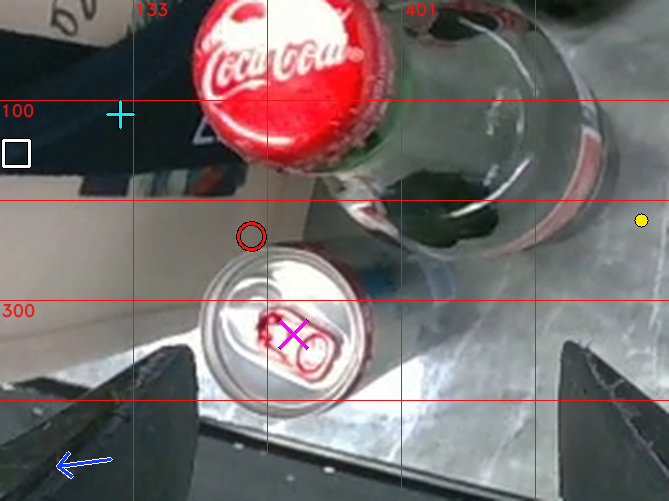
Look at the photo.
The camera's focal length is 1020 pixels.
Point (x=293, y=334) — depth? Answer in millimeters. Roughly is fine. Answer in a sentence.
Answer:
Point (x=293, y=334) sits about 297 mm away.
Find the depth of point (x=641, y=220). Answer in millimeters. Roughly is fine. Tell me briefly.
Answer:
392 mm, roughly.
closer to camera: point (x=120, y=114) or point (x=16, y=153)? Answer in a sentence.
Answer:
That would be point (x=16, y=153).
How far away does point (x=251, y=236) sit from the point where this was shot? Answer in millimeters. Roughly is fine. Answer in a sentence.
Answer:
I'd estimate 415 mm.
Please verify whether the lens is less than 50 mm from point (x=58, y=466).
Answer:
Nope.
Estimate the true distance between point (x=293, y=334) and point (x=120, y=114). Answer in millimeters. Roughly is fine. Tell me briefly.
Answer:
Somewhere around 79 mm.
